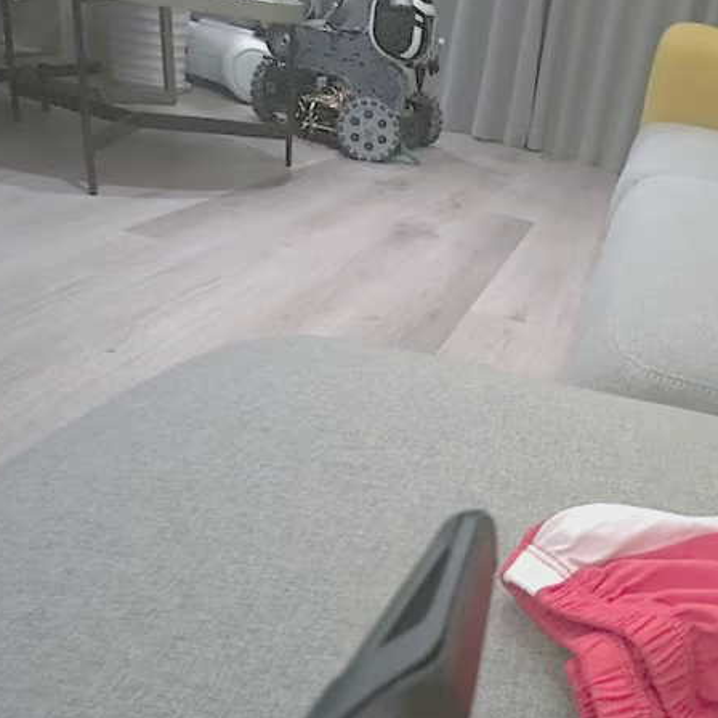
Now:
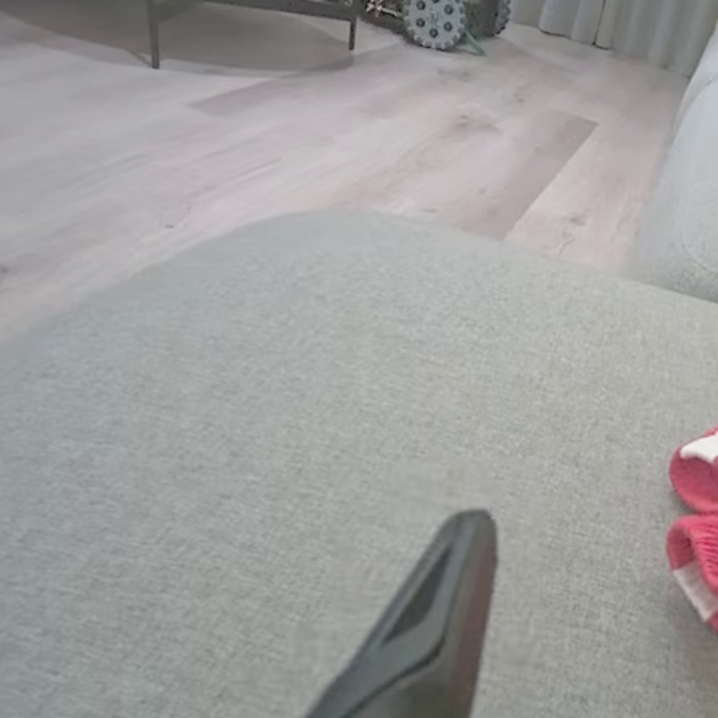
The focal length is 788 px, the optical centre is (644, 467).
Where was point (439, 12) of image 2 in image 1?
[373, 126]
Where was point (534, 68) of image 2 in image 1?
[469, 173]
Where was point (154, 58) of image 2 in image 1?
[91, 185]
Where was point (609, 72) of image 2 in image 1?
[541, 173]
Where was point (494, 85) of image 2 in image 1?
[430, 192]
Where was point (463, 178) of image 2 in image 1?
[404, 284]
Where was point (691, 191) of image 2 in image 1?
[621, 292]
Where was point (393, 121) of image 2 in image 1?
[332, 232]
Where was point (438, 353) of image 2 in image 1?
[381, 477]
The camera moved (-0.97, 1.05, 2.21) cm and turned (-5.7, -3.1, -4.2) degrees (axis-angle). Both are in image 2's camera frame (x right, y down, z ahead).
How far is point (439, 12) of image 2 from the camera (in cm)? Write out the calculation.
Same point in image 1: (373, 126)
Lens distortion: too large to triangulate
Estimated depth ≈ 249.5 cm
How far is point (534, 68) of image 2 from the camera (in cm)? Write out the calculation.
Same point in image 1: (469, 173)
Lens distortion: small
Corrected for the turn = (469, 173) rotated by (5.7, 3.1, 4.2) degrees = (532, 72)
Shift in y = 72 - 68 = 4 px, too small to triangulate
Estimated depth ≈ 271.2 cm
